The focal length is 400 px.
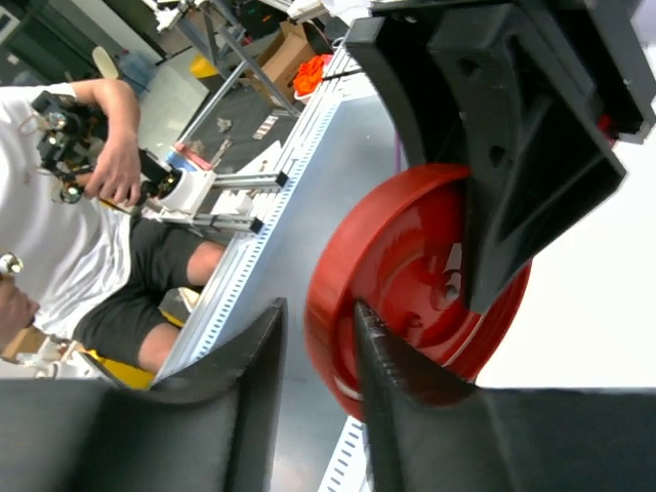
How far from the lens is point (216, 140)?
3.268 m

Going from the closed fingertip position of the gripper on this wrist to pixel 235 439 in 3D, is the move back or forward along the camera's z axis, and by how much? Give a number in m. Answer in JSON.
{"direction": "back", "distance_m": 0.075}

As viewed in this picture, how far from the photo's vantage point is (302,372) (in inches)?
23.42

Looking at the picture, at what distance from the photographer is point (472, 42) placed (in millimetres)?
99

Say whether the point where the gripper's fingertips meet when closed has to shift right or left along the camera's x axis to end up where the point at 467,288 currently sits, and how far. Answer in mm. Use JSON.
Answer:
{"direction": "right", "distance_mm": 61}

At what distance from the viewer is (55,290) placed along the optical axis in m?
0.959

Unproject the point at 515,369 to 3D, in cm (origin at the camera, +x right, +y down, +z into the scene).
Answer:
(20.0, 12.8, 42.6)

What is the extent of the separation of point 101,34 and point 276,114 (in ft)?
9.216

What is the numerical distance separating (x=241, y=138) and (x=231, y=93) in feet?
3.124

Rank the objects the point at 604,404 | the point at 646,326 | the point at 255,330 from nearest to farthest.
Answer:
1. the point at 604,404
2. the point at 255,330
3. the point at 646,326

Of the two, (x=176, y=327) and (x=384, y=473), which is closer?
(x=384, y=473)

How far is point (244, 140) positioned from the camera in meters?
2.940

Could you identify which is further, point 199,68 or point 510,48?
point 199,68

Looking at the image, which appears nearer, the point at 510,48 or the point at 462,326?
the point at 510,48

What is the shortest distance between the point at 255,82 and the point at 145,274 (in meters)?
2.135

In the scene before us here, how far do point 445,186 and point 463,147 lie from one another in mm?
25

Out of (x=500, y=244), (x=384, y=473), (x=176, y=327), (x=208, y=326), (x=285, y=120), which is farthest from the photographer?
(x=285, y=120)

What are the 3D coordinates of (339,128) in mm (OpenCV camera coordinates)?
(26, -262, 869)

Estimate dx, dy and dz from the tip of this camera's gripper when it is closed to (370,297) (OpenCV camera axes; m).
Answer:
(0.019, -0.002, 0.000)

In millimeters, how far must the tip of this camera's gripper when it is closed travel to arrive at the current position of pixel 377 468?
64

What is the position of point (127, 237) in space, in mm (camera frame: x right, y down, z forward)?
(-530, -32, 1057)

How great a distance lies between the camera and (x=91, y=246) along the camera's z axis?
100.8cm

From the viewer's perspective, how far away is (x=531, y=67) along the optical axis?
10.2 centimetres

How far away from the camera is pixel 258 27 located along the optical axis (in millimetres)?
2800

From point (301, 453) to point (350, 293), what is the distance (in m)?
0.464

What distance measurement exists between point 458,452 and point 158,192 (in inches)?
41.62

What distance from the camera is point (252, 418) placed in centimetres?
9.0
